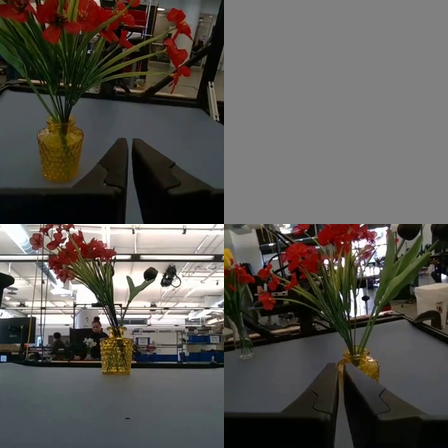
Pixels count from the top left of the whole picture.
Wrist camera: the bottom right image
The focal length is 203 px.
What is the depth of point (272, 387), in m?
0.458
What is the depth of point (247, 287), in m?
0.613
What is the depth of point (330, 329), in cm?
75.4
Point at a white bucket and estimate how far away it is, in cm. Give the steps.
Location: (432, 297)
Edge pixels: (416, 305), (447, 305)
Span in the image = 447 - 416 = 31 px
Real span ~ 40.4 cm
Depth = focal length * real span / span in the image = 203 * 40.4 / 31 = 264.6 cm
